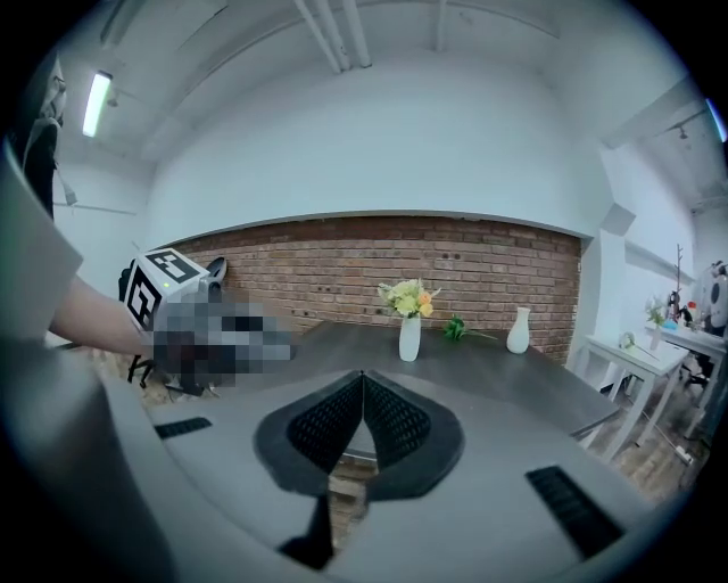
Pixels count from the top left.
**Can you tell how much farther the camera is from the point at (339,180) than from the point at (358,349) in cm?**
approx. 15.9cm

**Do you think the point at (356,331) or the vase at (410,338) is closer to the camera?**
the vase at (410,338)

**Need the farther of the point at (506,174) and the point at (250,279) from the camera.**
the point at (250,279)

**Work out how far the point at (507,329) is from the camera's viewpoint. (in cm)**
approx. 91.0cm

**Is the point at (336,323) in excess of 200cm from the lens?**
no

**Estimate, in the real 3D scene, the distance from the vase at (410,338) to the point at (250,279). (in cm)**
approx. 130.9cm

